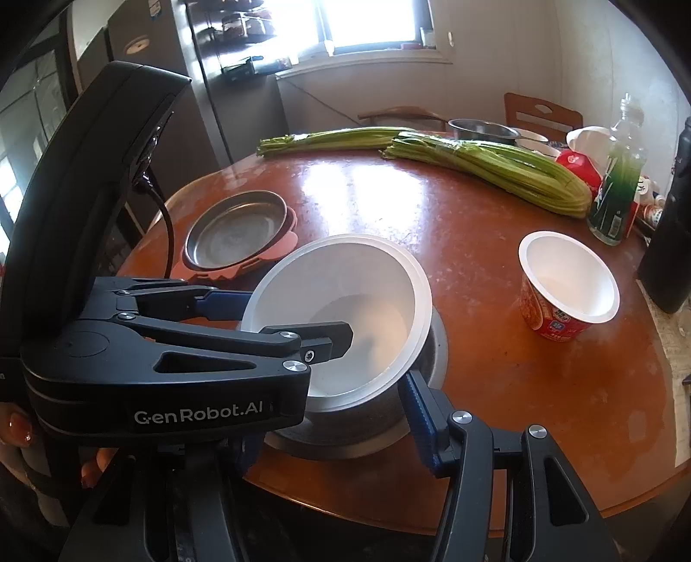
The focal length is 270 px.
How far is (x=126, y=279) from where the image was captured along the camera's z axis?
11.9 cm

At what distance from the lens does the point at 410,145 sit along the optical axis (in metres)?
0.446

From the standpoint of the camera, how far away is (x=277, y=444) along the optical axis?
127 mm

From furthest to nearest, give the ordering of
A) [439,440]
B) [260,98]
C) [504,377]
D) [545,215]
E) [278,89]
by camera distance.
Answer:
[278,89], [260,98], [545,215], [504,377], [439,440]

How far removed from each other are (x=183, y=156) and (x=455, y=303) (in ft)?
3.818

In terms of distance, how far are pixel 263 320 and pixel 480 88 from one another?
57.39 inches

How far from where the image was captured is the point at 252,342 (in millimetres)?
85

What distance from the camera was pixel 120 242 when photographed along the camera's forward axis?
1.405m

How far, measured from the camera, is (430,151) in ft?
1.388

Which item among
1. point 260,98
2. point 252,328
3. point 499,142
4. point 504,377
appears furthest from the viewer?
point 260,98

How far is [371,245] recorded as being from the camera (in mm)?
155

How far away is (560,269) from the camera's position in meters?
0.200

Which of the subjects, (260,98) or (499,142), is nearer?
(499,142)

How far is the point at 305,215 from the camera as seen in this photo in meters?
0.369

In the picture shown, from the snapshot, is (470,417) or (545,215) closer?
(470,417)

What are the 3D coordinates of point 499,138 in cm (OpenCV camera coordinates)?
(30.9, -30.6, 38.5)

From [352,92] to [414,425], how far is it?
58.47 inches

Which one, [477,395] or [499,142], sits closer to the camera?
[477,395]

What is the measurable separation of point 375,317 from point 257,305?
7.3cm

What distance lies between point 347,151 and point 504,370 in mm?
549

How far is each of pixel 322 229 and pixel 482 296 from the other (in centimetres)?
20.9

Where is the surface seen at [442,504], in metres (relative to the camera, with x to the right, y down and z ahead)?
(0.064, 0.131, 0.121)

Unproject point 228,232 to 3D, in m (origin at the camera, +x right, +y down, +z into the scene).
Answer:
(-0.148, -0.083, 0.322)
